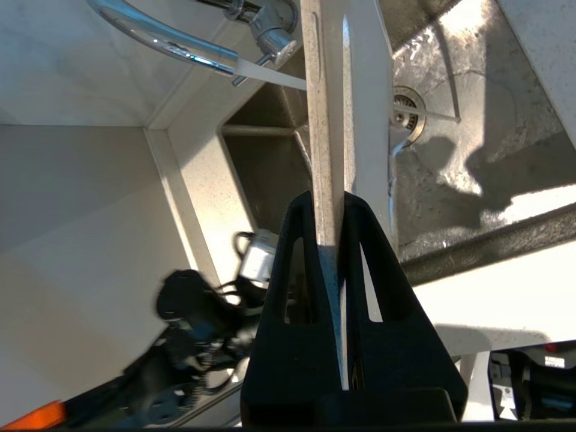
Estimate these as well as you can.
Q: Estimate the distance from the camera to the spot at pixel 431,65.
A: 699 mm.
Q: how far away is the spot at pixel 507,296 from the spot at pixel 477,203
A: 250 mm.
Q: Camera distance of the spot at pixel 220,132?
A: 821 mm.
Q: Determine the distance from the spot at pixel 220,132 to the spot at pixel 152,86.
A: 160 mm.
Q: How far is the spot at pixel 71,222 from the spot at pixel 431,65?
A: 751 mm.
